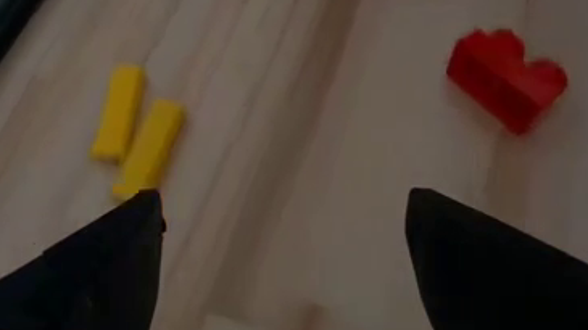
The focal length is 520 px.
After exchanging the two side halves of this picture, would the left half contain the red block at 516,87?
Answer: yes
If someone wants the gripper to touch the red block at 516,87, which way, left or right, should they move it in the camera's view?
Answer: right
